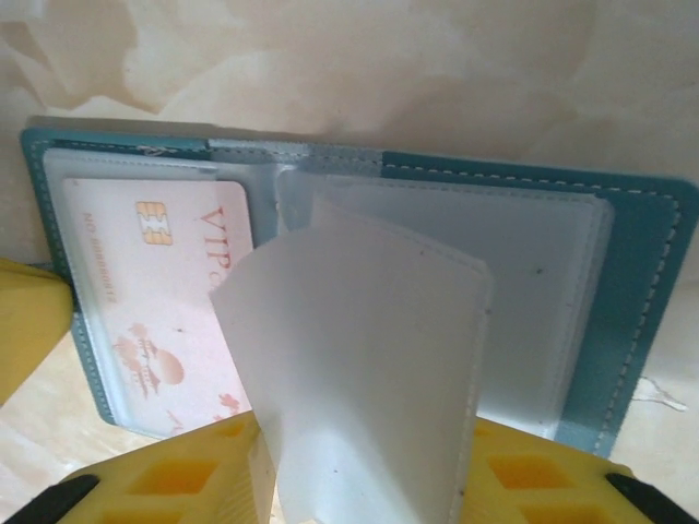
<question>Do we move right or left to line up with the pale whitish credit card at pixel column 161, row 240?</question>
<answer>left</answer>
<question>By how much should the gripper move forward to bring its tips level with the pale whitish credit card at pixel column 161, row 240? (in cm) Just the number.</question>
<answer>3.4</answer>
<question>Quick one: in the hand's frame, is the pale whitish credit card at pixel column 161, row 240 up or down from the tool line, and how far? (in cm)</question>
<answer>3.1 up</answer>
